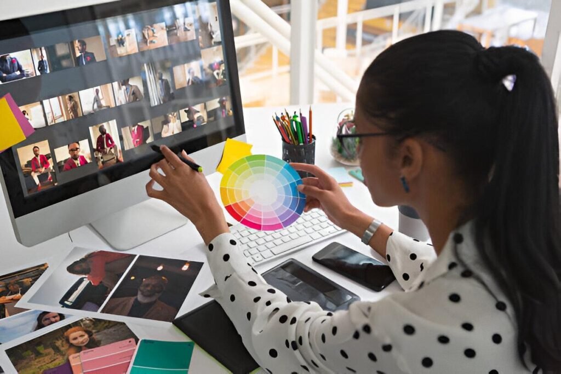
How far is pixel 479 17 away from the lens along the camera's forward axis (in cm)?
359

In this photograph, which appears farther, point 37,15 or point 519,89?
point 37,15

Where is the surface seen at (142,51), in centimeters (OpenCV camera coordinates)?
(-26, -25, 100)

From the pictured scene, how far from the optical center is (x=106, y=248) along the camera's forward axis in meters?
1.09

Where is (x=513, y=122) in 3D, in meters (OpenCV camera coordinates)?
(0.27, -0.07, 0.62)

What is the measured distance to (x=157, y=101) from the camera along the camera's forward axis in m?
1.05

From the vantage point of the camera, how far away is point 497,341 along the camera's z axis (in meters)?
0.64

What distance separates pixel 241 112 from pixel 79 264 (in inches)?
18.3

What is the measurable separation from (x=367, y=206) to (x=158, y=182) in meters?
0.51

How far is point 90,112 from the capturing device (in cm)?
97

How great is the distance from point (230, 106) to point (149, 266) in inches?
15.2

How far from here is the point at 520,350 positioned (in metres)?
0.65

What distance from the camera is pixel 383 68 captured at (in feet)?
2.21

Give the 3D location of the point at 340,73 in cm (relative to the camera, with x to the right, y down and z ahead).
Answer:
(28, -53, 250)

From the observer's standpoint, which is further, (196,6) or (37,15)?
(196,6)

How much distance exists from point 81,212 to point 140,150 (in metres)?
0.16

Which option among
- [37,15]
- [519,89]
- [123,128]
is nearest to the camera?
[519,89]

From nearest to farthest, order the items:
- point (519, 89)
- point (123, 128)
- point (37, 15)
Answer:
1. point (519, 89)
2. point (37, 15)
3. point (123, 128)

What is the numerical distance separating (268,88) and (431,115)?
3388 millimetres

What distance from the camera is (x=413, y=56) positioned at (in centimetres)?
65

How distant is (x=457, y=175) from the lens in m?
0.67

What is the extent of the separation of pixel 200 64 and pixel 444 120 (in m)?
0.61
